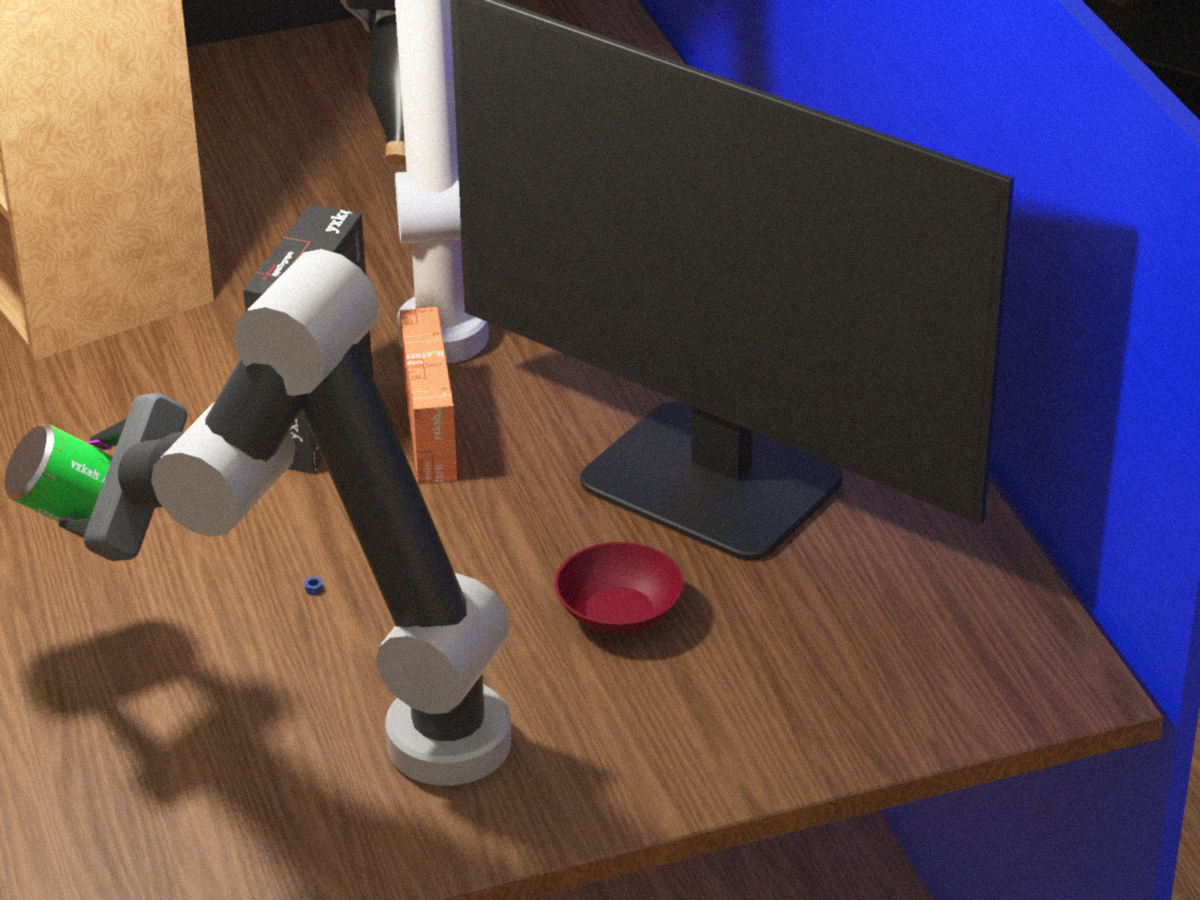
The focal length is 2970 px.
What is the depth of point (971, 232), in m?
2.56
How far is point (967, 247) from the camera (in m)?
2.57
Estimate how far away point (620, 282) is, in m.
2.85
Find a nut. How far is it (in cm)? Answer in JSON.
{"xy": [313, 586], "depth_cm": 279.3}
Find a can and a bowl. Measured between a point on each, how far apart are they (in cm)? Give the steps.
Can: at (56, 474), depth ≈ 260.0 cm
Bowl: at (618, 586), depth ≈ 279.4 cm
Gap across the image ≈ 50.4 cm
Depth gap = 279.4 - 260.0 = 19.4 cm
Distance = sqrt(gap across the image^2 + depth gap^2) = sqrt(50.4^2 + 19.4^2) = 54.0 cm
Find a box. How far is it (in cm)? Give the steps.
Location: (428, 395)
Opposite edges: (406, 398), (450, 392)
Size in the image = sqrt((450 - 406)^2 + (398 - 392)^2) = 44 px
Real size ≈ 4.4 cm
Distance = focal length * real size / size in the image = 2970 * 4.4 / 44 = 297.0 cm
